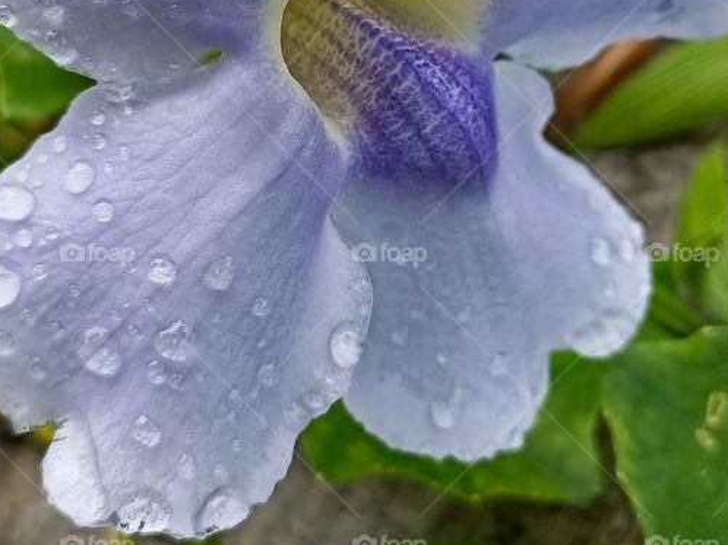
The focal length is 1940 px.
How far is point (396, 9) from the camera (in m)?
0.162
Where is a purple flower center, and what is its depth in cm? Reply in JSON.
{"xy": [396, 48], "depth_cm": 15.7}
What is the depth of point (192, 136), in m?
0.143
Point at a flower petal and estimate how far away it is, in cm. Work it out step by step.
Position in the image: (167, 295)
Endpoints: (114, 519), (225, 59)
Span in the image = sqrt((225 - 114)^2 + (519 - 59)^2) = 473 px
Actual span: about 3.4 cm
Distance = focal length * actual span / span in the image = 1940 * 3.4 / 473 = 13.9 cm
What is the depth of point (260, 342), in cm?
14.3
